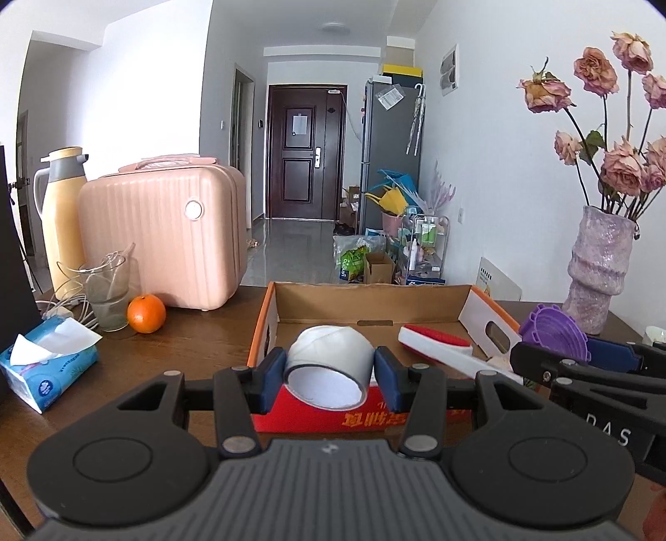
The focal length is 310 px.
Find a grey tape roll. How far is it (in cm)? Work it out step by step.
Location: (329, 361)
Opposite edges: (287, 359), (370, 374)
Size in the image = √((370 − 287)² + (374 − 359)²) = 84 px
Real size ≈ 3.9 cm
Depth = focal length × real size / size in the image = 310 × 3.9 / 84 = 14.4 cm
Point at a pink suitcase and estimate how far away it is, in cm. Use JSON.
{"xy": [179, 207], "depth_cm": 41.5}
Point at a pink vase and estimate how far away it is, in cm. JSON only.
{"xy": [590, 307], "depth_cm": 44.4}
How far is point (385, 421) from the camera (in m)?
0.280
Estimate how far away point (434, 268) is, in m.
2.062
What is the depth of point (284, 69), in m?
3.891
